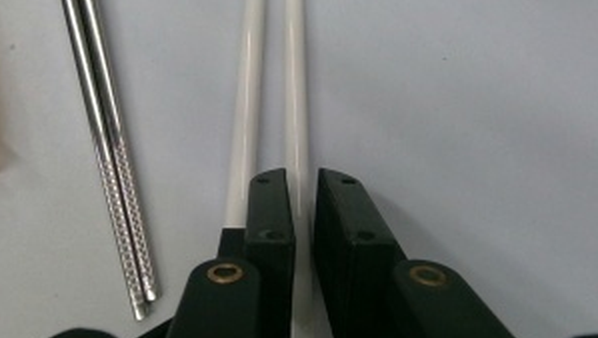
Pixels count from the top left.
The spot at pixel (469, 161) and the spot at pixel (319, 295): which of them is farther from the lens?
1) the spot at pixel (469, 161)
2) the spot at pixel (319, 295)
1)
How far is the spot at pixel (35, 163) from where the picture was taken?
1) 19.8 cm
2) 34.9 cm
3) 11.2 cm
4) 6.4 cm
3)
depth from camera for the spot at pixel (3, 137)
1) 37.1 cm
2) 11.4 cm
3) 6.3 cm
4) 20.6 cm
2)
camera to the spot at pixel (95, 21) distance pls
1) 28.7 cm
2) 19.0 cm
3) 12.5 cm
3)
